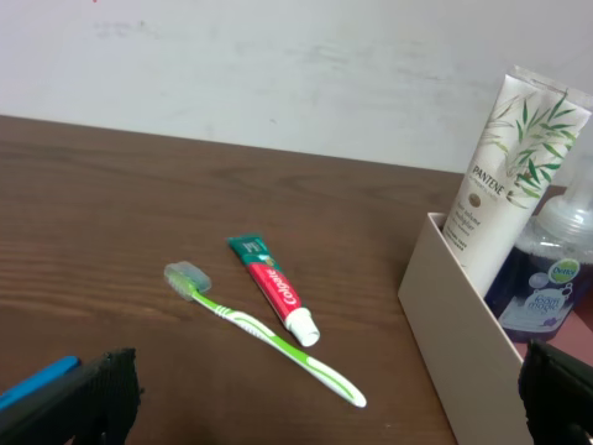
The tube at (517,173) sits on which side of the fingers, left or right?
Easy: right.

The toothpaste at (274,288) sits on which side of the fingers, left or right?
Easy: left.

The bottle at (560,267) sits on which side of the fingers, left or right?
Easy: right.

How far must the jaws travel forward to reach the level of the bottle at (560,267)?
Estimated 18.6 centimetres.

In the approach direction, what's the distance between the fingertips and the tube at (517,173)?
About 16.7 centimetres along the axis.

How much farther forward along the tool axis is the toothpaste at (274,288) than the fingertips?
20.0 centimetres or so.

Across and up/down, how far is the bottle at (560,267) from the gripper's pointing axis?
Move the gripper 18.1 centimetres right and 9.1 centimetres down.

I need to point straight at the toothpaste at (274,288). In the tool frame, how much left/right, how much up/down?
Go 3.8 centimetres left and 12.0 centimetres down.

